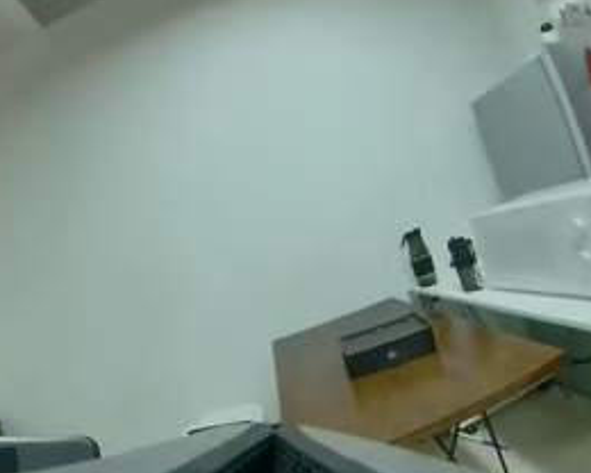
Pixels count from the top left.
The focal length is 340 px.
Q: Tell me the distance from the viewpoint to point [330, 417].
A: 2.2ft
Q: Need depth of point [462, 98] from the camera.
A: 5.4ft
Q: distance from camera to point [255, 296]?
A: 4.9ft
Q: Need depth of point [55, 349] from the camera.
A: 4.6ft
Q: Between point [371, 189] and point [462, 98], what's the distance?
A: 2.3ft
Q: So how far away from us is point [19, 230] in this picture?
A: 4.6ft
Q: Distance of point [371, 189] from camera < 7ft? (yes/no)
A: yes
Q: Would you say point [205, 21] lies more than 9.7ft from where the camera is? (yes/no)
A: no
